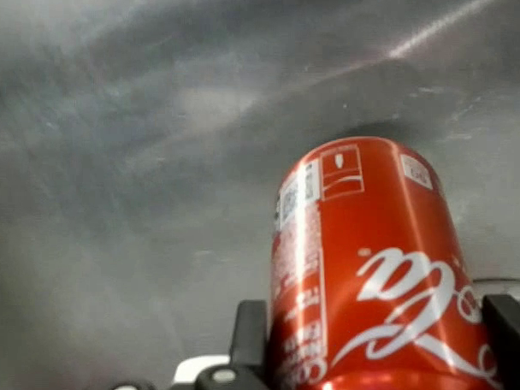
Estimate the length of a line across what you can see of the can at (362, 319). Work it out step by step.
Physical size ≈ 4.8 cm
Opposite edges: (268, 345), (472, 289)
Apparent size = sqrt((472 - 268)^2 + (345 - 289)^2) = 212 px
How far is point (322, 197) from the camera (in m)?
0.16
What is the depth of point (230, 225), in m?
0.24
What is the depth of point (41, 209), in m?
0.23
